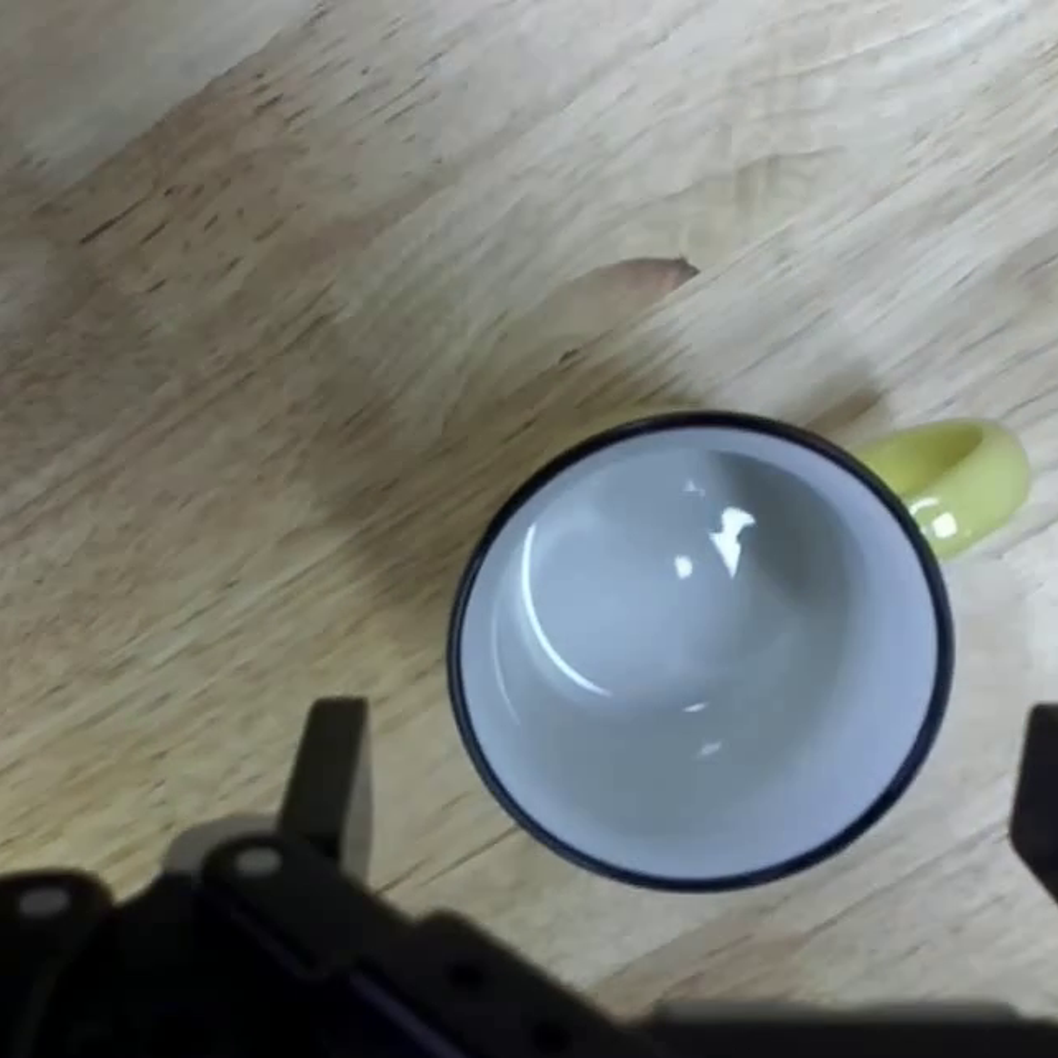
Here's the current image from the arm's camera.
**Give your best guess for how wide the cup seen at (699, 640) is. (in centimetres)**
9.5 cm

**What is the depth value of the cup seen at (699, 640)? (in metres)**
Depth: 0.306 m.

